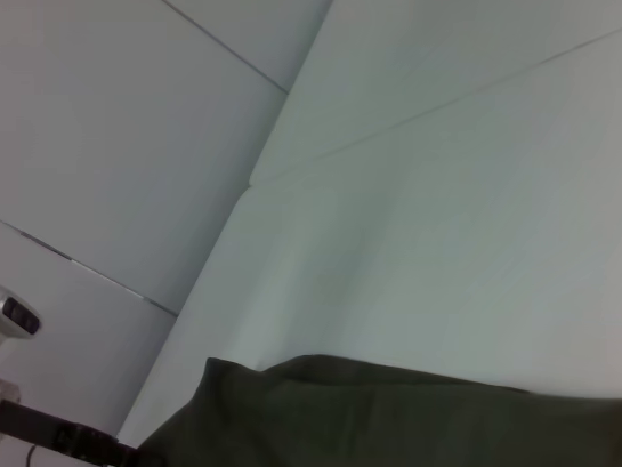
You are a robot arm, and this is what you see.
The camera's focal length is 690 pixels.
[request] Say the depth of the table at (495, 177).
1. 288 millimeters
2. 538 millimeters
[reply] 2
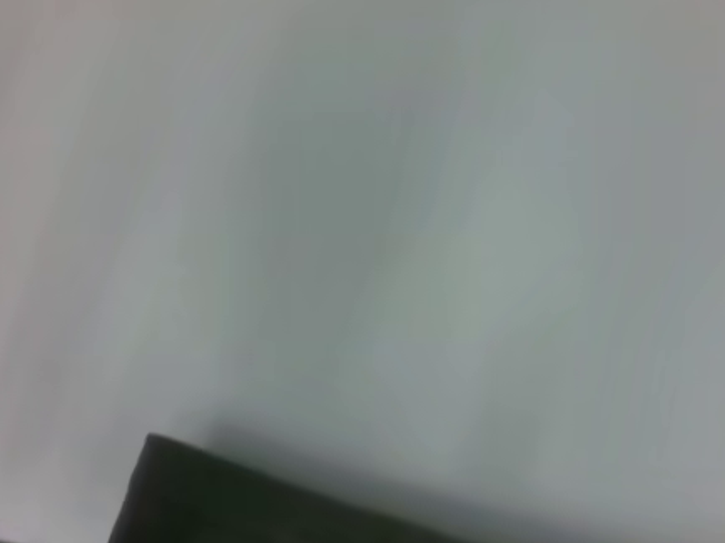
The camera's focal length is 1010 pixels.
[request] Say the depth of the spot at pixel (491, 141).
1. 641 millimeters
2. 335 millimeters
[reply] 2
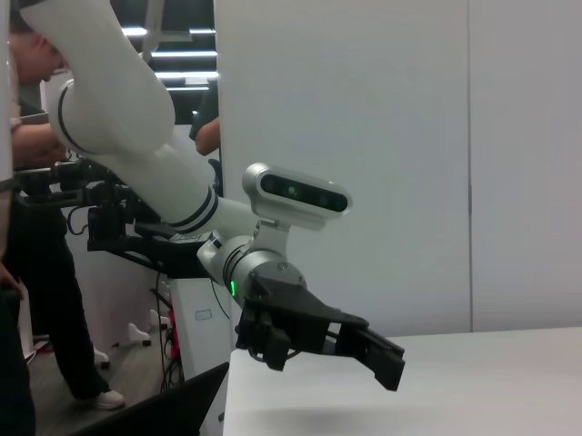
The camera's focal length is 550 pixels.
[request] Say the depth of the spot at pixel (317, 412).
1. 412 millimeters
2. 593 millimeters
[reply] 2
